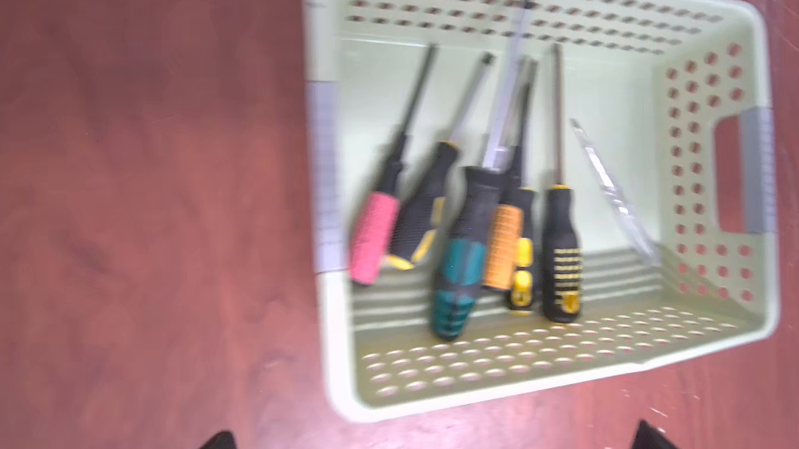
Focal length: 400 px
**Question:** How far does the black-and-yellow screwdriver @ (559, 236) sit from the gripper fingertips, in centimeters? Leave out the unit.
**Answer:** 21.1

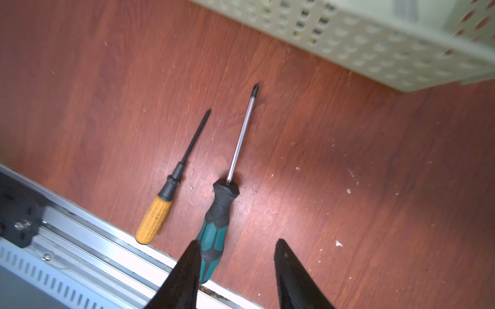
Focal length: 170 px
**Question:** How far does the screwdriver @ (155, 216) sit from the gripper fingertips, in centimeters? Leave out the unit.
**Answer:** 13.4

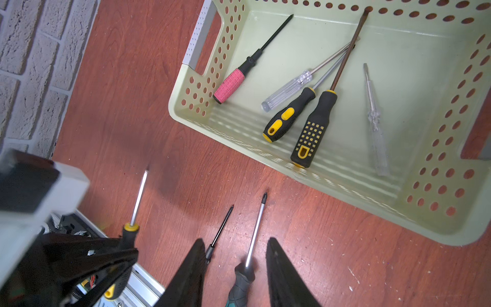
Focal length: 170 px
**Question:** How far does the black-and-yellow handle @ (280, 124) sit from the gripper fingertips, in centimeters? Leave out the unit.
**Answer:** 16.5

